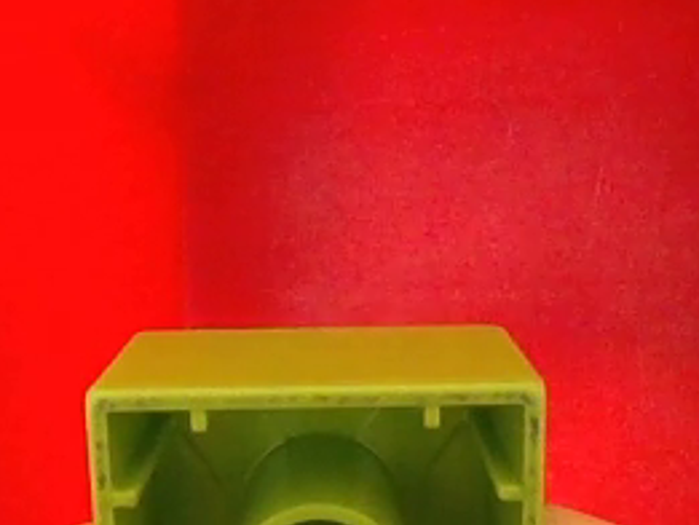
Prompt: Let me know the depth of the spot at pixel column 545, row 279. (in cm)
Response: 16.7 centimetres

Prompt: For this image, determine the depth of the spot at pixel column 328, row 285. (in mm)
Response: 172 millimetres

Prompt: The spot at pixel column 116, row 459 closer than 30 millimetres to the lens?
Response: no

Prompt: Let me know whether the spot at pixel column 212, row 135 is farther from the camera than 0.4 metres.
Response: no

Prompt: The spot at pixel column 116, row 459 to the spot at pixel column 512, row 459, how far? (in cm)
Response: 2.8 centimetres

